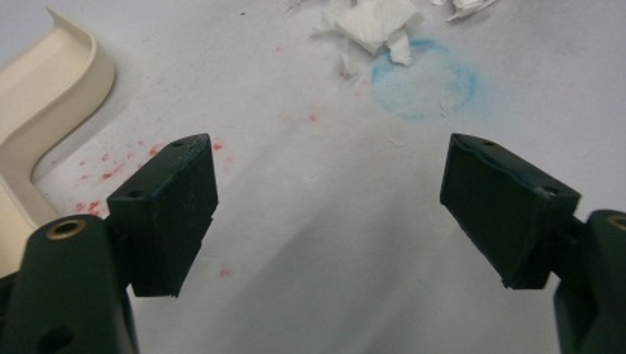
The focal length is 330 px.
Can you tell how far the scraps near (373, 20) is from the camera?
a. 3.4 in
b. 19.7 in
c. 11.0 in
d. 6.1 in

d

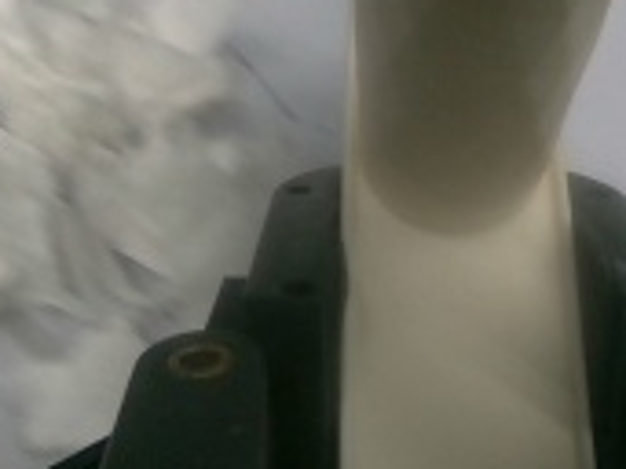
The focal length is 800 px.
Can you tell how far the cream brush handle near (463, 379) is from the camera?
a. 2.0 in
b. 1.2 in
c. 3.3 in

c

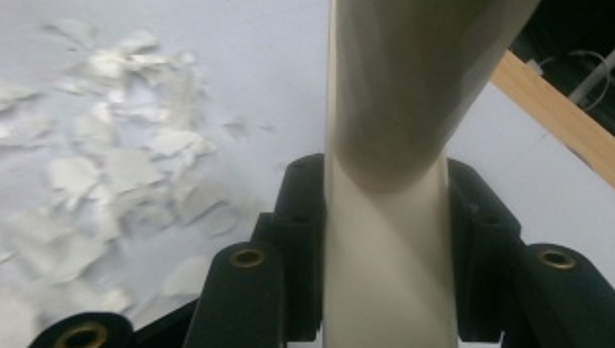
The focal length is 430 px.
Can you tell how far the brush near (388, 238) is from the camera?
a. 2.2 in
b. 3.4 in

b

